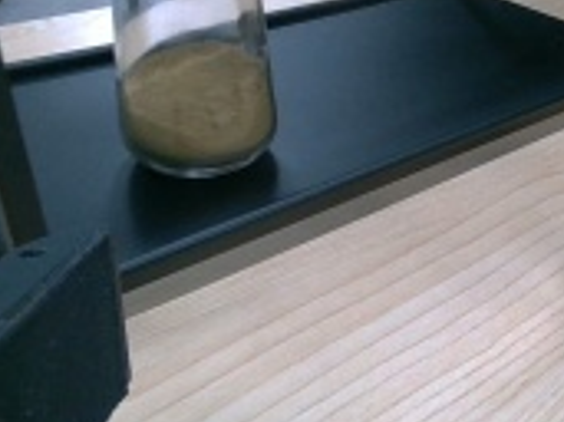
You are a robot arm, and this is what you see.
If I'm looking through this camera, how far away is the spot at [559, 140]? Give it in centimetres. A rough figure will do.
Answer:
37 centimetres
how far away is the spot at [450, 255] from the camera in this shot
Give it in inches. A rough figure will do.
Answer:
11 inches
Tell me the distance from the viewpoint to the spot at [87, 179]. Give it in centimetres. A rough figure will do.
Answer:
33 centimetres
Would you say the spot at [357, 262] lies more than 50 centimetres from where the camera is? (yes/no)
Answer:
no
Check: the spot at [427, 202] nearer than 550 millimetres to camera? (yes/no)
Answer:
yes
